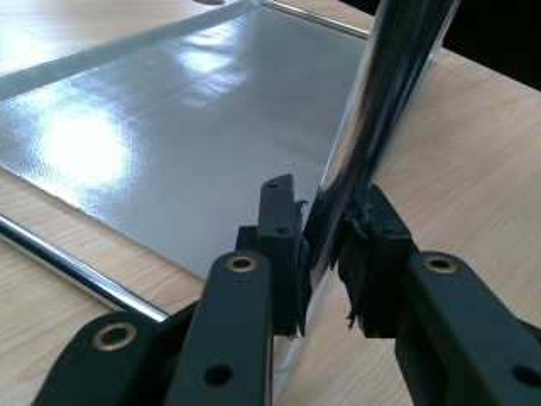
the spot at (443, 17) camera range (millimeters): 67
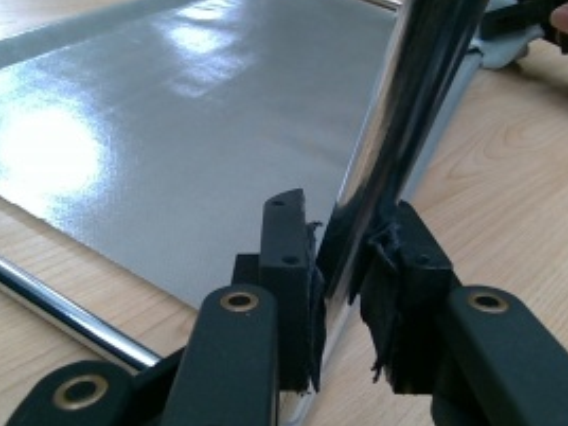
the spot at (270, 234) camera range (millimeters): 89
